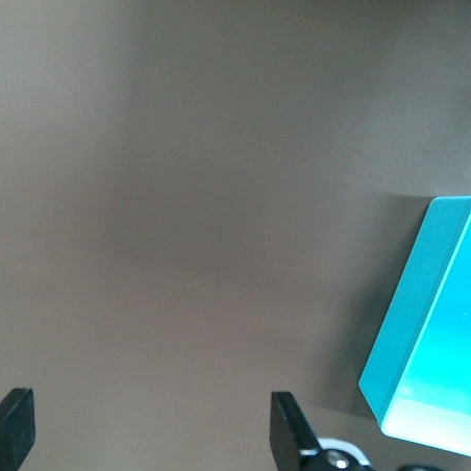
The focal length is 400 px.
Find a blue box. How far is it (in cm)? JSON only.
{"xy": [436, 385], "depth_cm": 60.8}
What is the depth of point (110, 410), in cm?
62.2
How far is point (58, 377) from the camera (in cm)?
61.2
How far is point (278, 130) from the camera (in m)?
0.527
